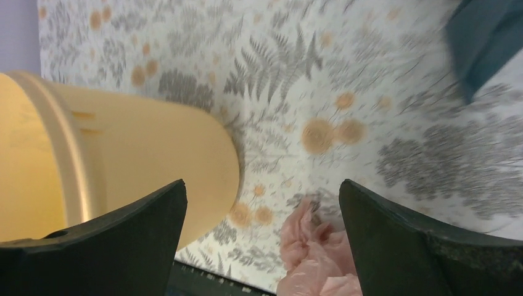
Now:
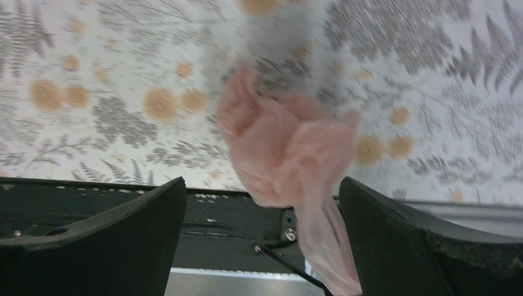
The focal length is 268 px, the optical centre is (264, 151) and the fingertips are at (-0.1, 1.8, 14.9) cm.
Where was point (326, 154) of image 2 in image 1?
out of view
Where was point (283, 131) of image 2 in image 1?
[320, 278]
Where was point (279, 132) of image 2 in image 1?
[317, 279]
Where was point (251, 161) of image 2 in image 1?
out of view
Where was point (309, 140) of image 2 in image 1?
[335, 293]
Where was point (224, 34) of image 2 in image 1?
[291, 167]
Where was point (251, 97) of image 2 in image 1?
[304, 236]
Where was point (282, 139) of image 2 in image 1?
[319, 285]
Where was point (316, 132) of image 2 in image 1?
[341, 287]
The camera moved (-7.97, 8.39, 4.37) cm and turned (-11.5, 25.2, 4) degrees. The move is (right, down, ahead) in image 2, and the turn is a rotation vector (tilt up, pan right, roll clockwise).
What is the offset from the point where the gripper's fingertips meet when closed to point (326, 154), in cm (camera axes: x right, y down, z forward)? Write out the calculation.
Same point in image 1: out of view, so can't triangulate
Estimated depth ≈ 20.1 cm
Right of the camera = (x - centre x) * depth / focal length = (326 - 264) * 20.1 / 268 = 4.7 cm
Down from the camera = (y - centre y) * depth / focal length = (154 - 151) * 20.1 / 268 = 0.2 cm
From the fingertips = (right, down, depth) - fingertips = (4.7, 0.2, 20.1) - (-0.1, 1.8, 14.9) = (4.8, -1.6, 5.2) cm
Would the fingertips close on that exact spot? no
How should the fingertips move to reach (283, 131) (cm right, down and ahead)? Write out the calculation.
Same point in image 1: (320, 278)
Lens distortion: small
Without the rotation = (320, 278) rotated by (11.5, -25.2, -4) degrees = (207, 217)
Disparity in y = 217 - 131 = 86 px
Pixels from centre = 217 - 151 = 66 px
Depth = (focal length * move down - pixels from centre * move ahead) / disparity = (268 * 8.39 - 66 * 4.37) / 86 = (2248.52 - 288.42) / 86 = 1960.1 / 86 = 22.8 cm
Right of the camera = (x - centre x) * depth / focal length = (283 - 264) * 22.8 / 268 = 1.6 cm
Down from the camera = (y - centre y) * depth / focal length = (131 - 151) * 22.8 / 268 = -1.7 cm
From the fingertips = (right, down, depth) - fingertips = (1.6, -1.7, 22.8) - (-0.1, 1.8, 14.9) = (1.7, -3.5, 7.9) cm
Would the fingertips close on that exact spot? no
